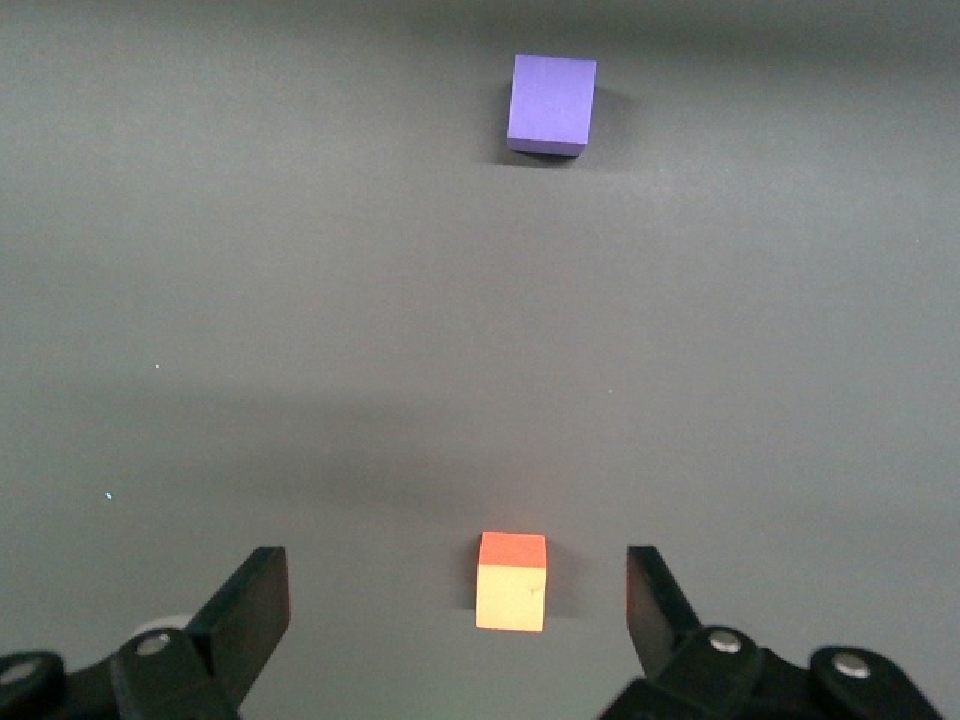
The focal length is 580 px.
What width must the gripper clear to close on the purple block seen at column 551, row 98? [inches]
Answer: That'd be about 2.4in.
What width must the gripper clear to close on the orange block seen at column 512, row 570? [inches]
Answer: That'd be about 2.3in.
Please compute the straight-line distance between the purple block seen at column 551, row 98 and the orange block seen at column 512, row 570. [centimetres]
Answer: ~38.4cm
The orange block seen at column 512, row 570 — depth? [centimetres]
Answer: That's 50.2cm.
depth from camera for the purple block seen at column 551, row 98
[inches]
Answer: The camera is 16.8in from the purple block seen at column 551, row 98.
